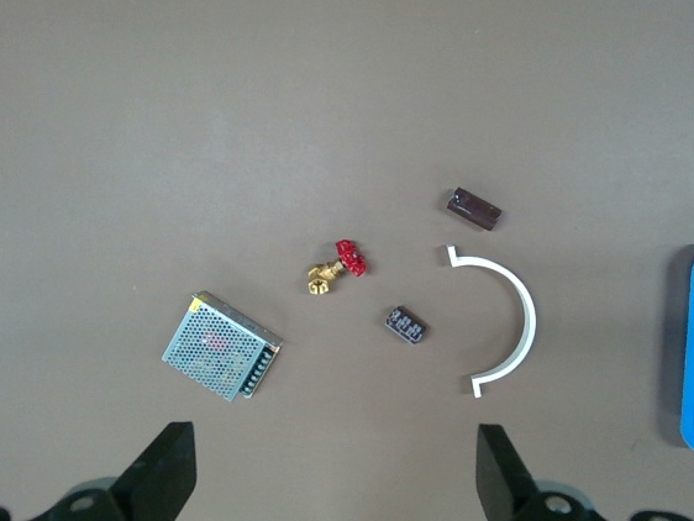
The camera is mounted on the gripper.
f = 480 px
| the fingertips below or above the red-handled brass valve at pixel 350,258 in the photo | below |
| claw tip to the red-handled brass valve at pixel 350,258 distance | 42.8 centimetres |
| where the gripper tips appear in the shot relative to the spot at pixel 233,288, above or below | below |
